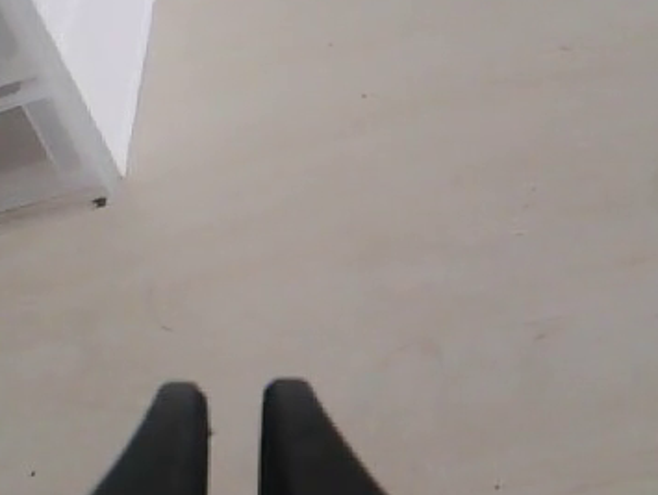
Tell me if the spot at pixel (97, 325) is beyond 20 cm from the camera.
yes
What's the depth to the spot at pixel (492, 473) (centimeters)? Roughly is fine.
30
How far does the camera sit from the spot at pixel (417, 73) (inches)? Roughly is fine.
19
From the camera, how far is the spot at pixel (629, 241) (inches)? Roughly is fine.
14
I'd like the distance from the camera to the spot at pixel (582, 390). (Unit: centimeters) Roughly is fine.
31
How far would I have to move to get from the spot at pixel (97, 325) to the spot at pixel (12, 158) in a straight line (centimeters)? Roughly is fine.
12
